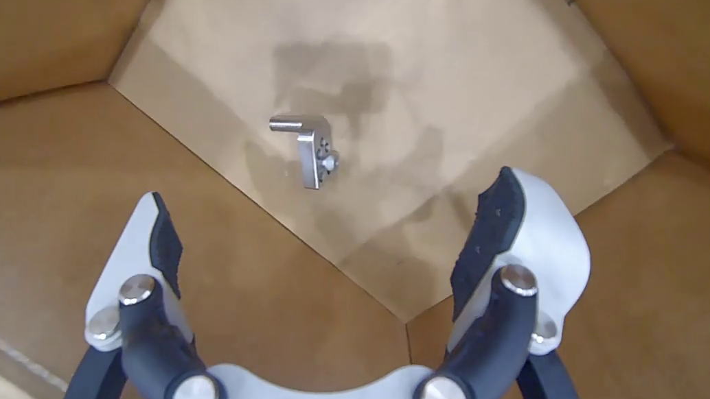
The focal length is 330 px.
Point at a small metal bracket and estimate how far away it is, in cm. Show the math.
Pixel: (320, 160)
Opposite edges: (293, 115), (328, 174)
Size in pixels = √((328 - 293)² + (174 - 115)²) = 69 px
Physical size ≈ 4.1 cm
Depth = focal length × physical size / size in pixels = 330 × 4.1 / 69 = 19.6 cm
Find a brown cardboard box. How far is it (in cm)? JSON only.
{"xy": [24, 192], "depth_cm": 12.6}
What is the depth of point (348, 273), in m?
0.25
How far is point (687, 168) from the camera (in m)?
0.17
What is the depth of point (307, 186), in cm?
19.8
